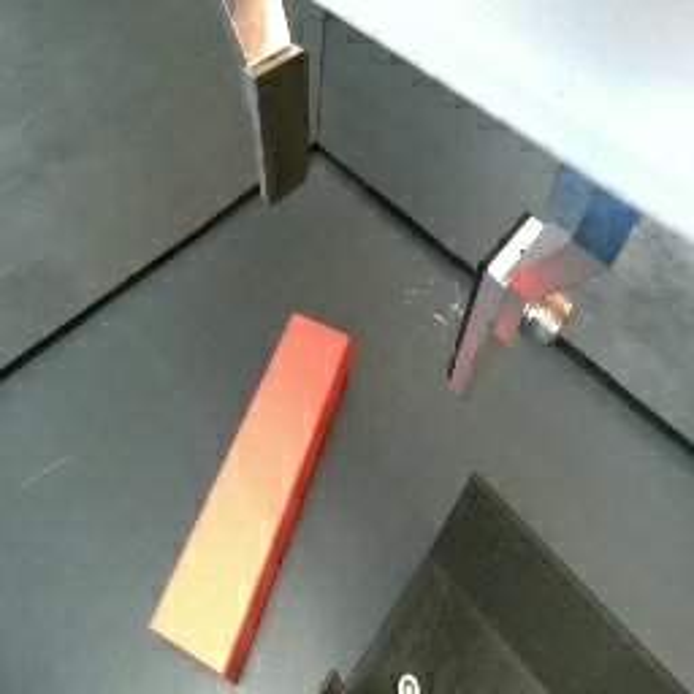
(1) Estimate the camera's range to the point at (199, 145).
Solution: 333 mm
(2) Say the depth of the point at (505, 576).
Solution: 201 mm
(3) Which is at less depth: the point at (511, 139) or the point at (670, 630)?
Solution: the point at (670, 630)
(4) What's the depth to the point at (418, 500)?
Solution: 242 mm
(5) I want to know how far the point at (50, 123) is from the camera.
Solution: 280 mm
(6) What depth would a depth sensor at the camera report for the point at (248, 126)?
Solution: 354 mm
